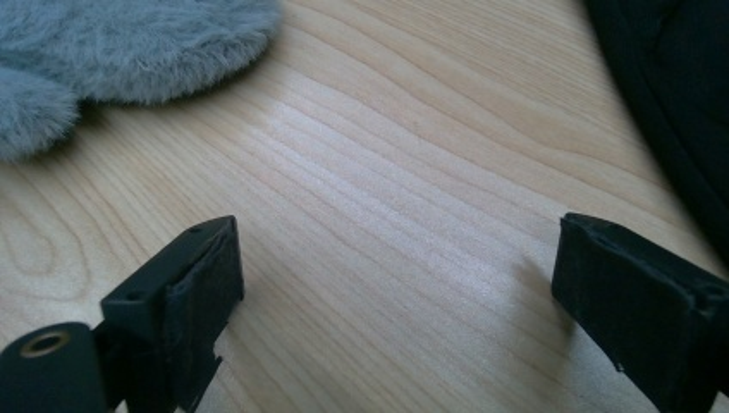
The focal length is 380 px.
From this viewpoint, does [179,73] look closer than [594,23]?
Yes

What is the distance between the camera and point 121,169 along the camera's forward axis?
0.118 metres

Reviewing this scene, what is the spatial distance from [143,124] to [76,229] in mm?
40

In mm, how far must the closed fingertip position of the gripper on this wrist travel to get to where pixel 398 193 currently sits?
11

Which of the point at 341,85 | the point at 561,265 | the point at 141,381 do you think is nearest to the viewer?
the point at 141,381

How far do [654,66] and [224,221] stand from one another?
14.9 cm

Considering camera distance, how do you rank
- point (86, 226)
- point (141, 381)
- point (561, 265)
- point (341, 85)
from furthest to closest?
1. point (341, 85)
2. point (86, 226)
3. point (561, 265)
4. point (141, 381)

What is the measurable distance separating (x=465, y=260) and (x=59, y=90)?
0.449 ft

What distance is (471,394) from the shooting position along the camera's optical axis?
0.087 metres

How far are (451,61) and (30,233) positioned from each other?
0.149 meters

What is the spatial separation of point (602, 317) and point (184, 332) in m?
0.076

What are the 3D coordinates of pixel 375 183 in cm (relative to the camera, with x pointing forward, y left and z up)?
(11.6, -0.4, 0.7)

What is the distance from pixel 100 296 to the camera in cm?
9.8

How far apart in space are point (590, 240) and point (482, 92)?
0.078m

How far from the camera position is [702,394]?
0.181 ft

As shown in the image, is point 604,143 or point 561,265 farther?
point 604,143

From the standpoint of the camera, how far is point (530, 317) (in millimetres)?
96

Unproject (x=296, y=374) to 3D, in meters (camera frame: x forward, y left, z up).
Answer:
(0.090, 0.016, -0.040)

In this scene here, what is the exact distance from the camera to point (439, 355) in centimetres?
9.2

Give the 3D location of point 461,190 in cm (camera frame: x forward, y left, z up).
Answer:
(11.4, -3.0, 0.5)

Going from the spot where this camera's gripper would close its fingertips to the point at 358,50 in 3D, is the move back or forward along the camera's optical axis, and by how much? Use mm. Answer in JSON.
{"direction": "forward", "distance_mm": 32}

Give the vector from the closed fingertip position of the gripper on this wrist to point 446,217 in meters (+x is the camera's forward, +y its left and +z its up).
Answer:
(-0.002, -0.015, 0.003)

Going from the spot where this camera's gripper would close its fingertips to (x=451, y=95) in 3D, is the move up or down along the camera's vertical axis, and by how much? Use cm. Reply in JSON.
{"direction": "up", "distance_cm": 4.6}

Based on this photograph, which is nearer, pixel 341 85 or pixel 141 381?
pixel 141 381

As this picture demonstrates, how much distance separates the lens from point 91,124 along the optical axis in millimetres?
127

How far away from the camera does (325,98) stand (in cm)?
13.2

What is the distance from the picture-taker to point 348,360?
91 millimetres
